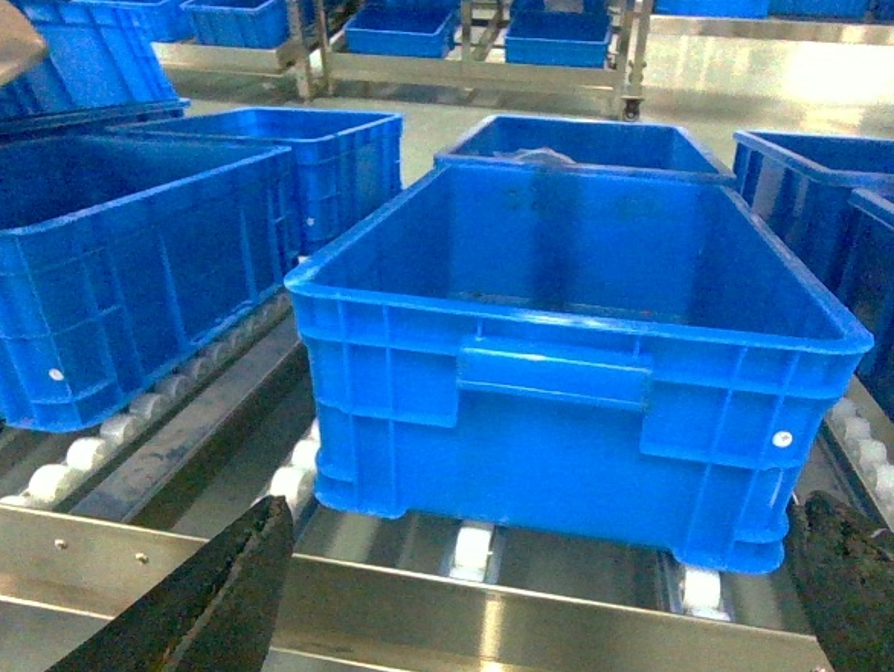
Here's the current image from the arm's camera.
how far sideways is the large blue crate at pixel x=575, y=345 from the tool tip
0.039 metres to the right.
How far must you still advance to be level with the large blue crate at pixel x=575, y=345?
~0.216 metres.
